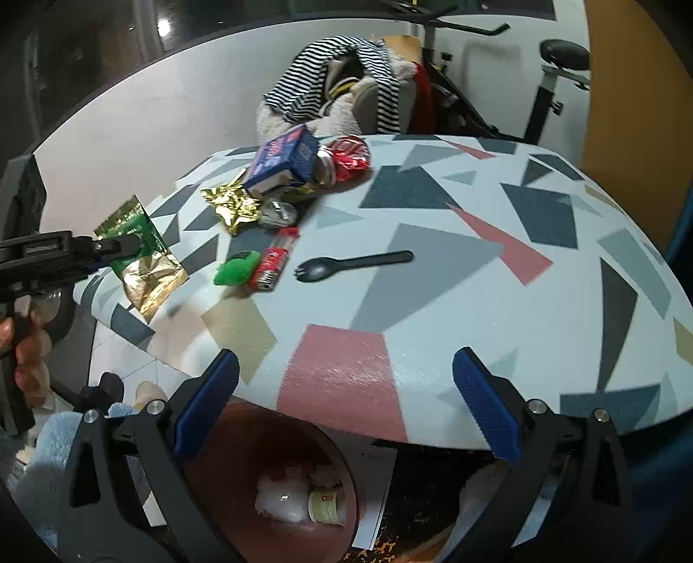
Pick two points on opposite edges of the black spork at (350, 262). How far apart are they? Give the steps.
Physical size ≈ 10.4 cm
Edges: (294, 274), (408, 250)
Size in pixels = √((408 − 294)² + (274 − 250)²) = 116 px
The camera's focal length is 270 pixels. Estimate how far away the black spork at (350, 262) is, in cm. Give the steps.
Distance = focal length × physical size ÷ size in pixels = 270 × 10.4 ÷ 116 = 24.2 cm
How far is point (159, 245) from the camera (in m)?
0.187
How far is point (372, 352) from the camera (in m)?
0.168
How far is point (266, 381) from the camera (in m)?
0.167
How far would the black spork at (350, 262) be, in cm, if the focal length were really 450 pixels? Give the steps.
Distance = focal length × physical size ÷ size in pixels = 450 × 10.4 ÷ 116 = 40.3 cm
